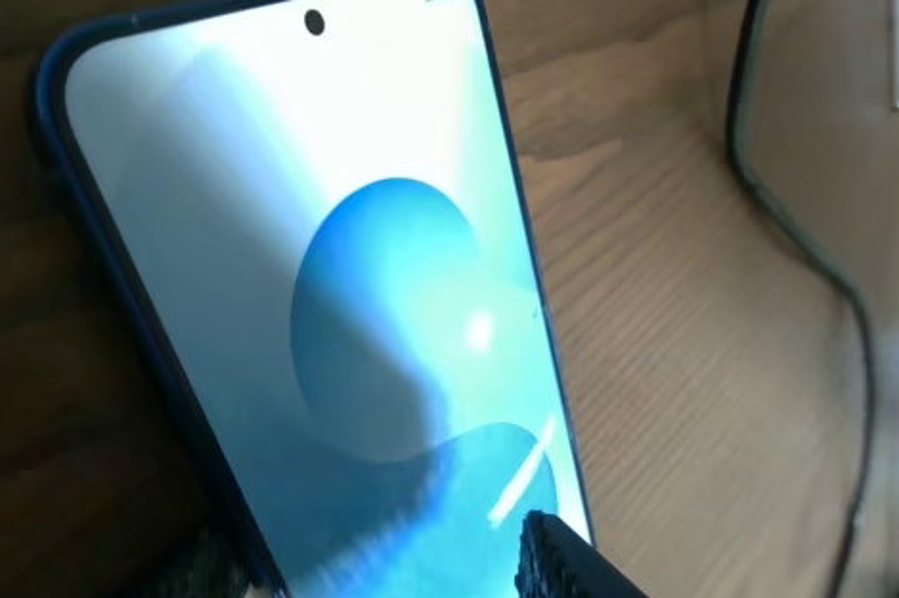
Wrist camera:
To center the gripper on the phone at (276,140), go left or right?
Left, I think.
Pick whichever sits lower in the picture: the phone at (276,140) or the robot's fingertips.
In the picture, the robot's fingertips appear lower than the phone at (276,140).
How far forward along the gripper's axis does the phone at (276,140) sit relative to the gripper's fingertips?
Looks like 1.8 centimeters.
